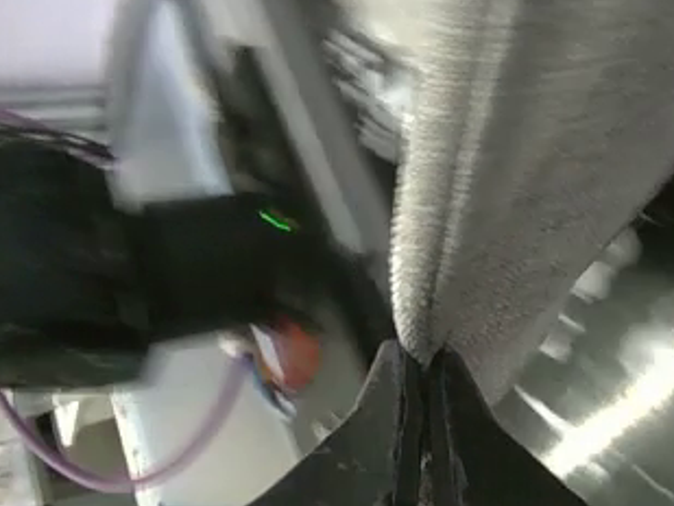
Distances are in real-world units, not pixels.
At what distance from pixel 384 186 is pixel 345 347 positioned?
0.233 ft

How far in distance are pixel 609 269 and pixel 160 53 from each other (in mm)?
402

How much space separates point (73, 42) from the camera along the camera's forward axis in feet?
2.176

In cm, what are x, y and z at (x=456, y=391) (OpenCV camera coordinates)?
(1.7, 1.9, 11.6)

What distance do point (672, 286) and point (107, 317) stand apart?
0.203 m

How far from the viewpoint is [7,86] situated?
0.675 m

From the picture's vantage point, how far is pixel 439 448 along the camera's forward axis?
0.318ft

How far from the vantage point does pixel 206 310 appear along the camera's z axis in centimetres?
35.0

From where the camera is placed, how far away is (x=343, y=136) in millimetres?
339

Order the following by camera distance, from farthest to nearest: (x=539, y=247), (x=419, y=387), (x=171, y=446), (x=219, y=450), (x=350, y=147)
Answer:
(x=171, y=446) → (x=219, y=450) → (x=350, y=147) → (x=539, y=247) → (x=419, y=387)

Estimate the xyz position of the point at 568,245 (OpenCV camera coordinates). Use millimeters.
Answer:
(43, -1, 156)

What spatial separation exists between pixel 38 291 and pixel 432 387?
0.709ft

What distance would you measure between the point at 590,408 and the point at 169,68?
1.270 ft

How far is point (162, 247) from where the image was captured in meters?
0.342

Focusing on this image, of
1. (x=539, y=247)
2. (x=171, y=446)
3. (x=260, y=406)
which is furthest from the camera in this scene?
(x=171, y=446)

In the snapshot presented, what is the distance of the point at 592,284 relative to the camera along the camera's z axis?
216 millimetres

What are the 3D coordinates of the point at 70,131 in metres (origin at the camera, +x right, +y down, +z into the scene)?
(-0.207, -0.095, 0.700)

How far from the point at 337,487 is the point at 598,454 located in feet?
0.516

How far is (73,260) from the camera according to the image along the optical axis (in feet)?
1.021

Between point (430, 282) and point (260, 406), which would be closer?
point (430, 282)

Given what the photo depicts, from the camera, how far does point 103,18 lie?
0.656m
